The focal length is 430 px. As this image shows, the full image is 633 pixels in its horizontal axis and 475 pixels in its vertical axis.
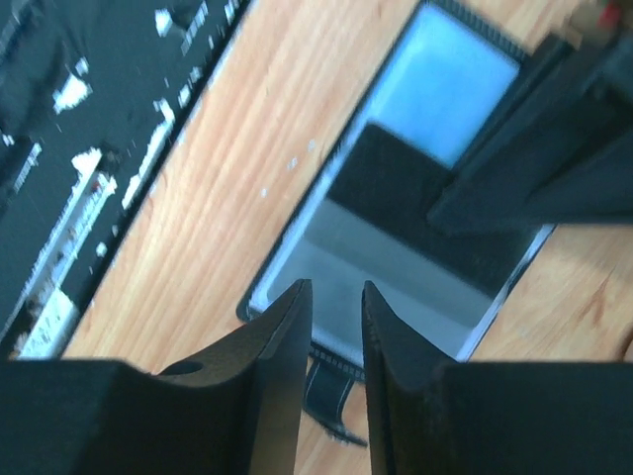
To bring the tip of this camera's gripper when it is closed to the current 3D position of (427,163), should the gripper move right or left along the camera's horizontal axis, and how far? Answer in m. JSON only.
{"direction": "right", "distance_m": 0.039}

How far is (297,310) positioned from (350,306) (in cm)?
6.6

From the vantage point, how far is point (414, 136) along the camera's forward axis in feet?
0.549

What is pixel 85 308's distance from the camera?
18.4 cm

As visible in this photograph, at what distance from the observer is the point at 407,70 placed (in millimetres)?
163

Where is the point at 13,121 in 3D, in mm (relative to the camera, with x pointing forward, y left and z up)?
(170, 115, 44)

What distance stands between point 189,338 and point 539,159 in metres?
0.155

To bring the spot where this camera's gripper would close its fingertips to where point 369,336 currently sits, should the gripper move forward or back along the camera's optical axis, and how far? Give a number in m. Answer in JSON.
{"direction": "back", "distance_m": 0.050}

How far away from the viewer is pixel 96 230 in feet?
0.588

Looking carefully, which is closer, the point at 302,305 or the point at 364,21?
the point at 302,305

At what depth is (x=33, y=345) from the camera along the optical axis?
18.7 cm

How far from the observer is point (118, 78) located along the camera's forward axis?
0.170m

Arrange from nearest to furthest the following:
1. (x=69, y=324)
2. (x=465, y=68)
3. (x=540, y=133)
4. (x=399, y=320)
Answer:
(x=399, y=320) → (x=540, y=133) → (x=465, y=68) → (x=69, y=324)

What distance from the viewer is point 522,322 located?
19.4cm

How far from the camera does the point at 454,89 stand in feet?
0.540

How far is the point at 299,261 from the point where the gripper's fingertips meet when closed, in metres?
0.028

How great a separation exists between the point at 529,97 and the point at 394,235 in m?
0.071

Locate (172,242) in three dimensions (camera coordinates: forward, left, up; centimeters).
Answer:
(18.1, 5.9, -0.2)

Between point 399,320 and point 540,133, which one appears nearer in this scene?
point 399,320

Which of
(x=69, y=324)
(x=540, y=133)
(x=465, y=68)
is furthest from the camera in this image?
(x=69, y=324)

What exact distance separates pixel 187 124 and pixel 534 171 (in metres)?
0.132

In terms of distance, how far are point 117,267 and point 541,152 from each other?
0.551ft

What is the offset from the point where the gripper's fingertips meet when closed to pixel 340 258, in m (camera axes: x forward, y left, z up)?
(0.024, -0.004, 0.010)

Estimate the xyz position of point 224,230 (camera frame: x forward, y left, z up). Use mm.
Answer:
(181, 38, 3)

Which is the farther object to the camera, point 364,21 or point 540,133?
point 364,21

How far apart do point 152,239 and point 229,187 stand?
38mm

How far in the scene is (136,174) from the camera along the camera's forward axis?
17.6 centimetres
